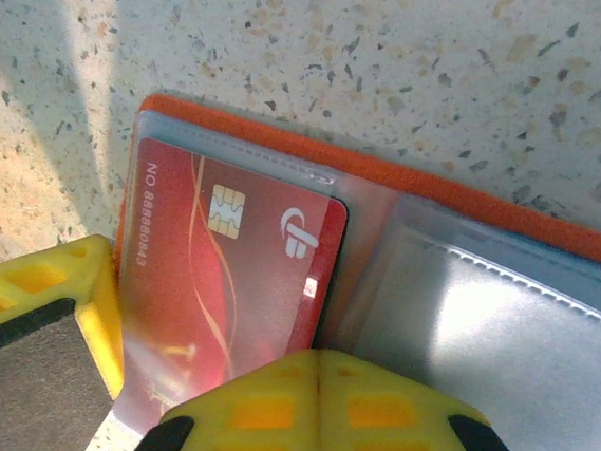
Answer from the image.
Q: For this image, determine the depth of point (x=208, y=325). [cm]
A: 10.2 cm
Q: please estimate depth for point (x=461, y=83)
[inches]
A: 2.9 in
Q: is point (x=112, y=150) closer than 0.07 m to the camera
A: no
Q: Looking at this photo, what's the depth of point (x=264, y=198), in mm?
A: 89 mm
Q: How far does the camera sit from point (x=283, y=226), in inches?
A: 3.5 in
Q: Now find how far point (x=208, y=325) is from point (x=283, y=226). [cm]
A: 3.3 cm
